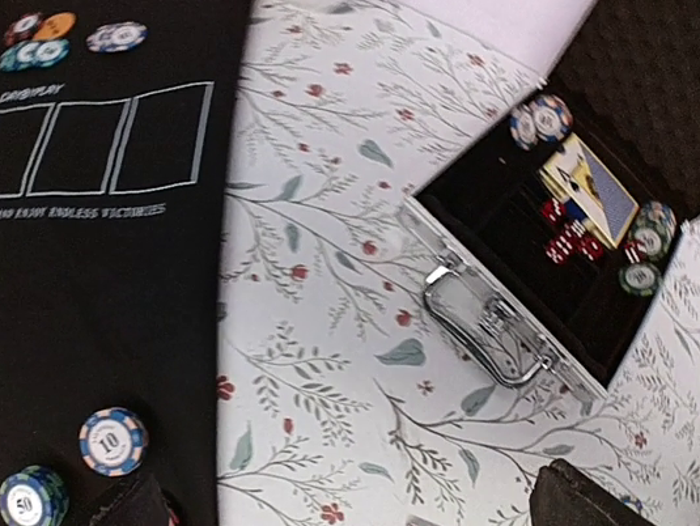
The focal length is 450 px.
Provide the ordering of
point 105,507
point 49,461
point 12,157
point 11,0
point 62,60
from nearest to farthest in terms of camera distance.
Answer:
point 105,507, point 49,461, point 12,157, point 62,60, point 11,0

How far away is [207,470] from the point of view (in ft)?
0.774

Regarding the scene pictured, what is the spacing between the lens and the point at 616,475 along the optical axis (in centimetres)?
27.6

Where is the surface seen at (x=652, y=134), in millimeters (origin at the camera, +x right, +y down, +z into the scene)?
(270, -115, 324)

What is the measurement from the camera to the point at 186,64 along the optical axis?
1.123 feet

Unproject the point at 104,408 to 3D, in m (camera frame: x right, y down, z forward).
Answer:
(-0.154, 0.091, 0.241)

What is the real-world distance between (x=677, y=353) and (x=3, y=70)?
2.323ft

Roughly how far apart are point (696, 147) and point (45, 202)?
1.743 ft

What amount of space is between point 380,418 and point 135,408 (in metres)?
0.155

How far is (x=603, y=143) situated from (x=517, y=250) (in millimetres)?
146

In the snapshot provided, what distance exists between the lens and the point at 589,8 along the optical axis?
11.31 inches

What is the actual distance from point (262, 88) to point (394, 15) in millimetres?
183

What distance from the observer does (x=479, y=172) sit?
33.4 centimetres

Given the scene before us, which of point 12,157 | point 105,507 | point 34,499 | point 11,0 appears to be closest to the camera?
point 105,507

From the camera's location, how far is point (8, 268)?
0.856 ft

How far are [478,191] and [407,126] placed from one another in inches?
3.45

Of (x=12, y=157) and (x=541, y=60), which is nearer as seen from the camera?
(x=12, y=157)

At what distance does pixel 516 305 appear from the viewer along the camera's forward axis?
283mm

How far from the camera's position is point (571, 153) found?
34.7 centimetres

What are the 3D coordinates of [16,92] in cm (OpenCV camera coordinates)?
(-31.6, -16.4, 32.0)

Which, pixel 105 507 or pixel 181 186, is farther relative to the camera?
pixel 181 186

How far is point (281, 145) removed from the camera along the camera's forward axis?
13.29 inches

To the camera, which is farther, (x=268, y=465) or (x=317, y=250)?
(x=317, y=250)
